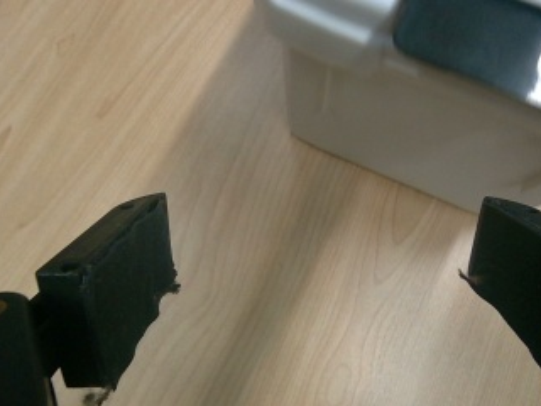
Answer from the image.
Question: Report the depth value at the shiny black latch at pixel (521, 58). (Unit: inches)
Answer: 3.9

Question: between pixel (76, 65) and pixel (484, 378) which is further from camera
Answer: pixel (76, 65)

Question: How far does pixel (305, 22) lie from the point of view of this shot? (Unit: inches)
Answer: 5.0

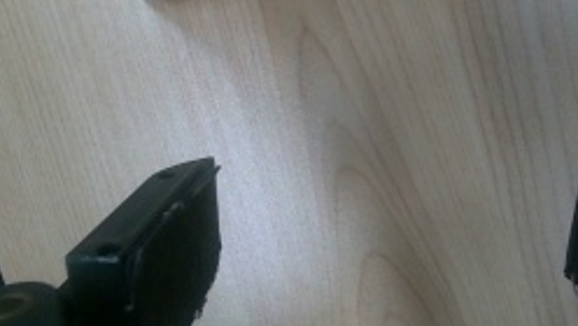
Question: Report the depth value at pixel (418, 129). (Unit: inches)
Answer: 6.2

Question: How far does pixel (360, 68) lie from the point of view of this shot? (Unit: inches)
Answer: 6.3

